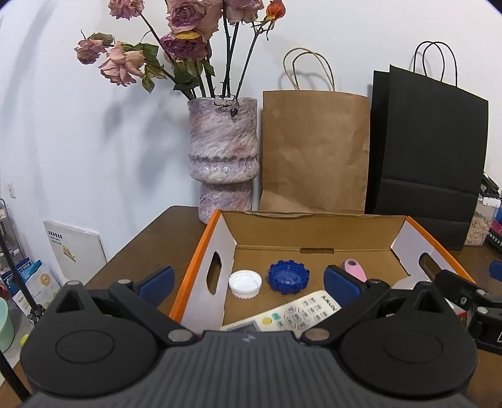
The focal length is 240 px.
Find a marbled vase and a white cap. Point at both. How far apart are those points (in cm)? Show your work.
Marbled vase: pixel (223, 142), depth ≈ 37.3 cm
White cap: pixel (244, 284), depth ≈ 28.5 cm
Offset across the image ≈ 20.7 cm
Depth offset = 37.3 - 28.5 = 8.8 cm
Straight-line distance = sqrt(offset across the image^2 + depth offset^2) = sqrt(20.7^2 + 8.8^2) = 22.5 cm
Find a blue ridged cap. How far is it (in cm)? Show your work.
Position in the image: (288, 276)
Opposite edges: (267, 277), (308, 277)
Apparent span = 308 - 267 = 41 px
True span ≈ 5.4 cm
Distance from the camera = focal length * true span / apparent span = 240 * 5.4 / 41 = 31.6 cm
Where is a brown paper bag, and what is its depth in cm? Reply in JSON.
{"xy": [316, 133], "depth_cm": 39.9}
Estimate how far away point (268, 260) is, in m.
0.359
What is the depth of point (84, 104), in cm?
52.3
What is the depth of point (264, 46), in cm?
40.2
